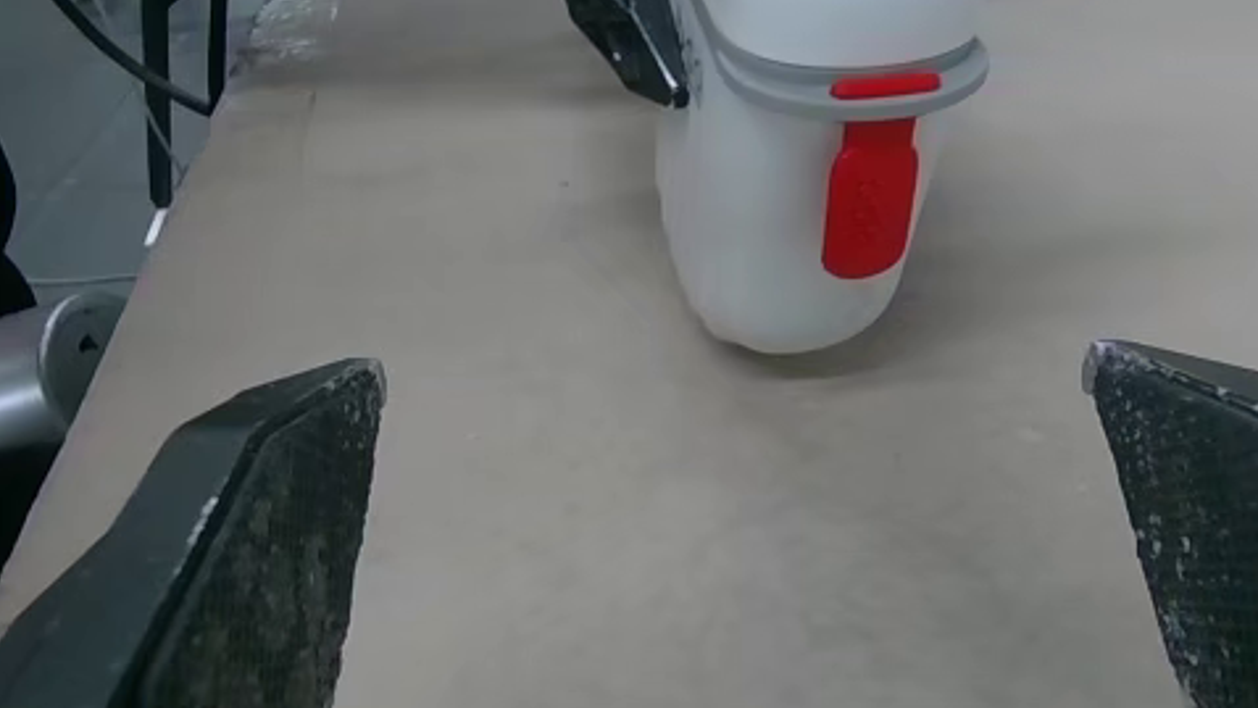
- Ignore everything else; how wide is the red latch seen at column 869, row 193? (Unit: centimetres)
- Looks like 1.4 cm.
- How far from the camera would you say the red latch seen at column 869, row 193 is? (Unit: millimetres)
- Approximately 165 mm.
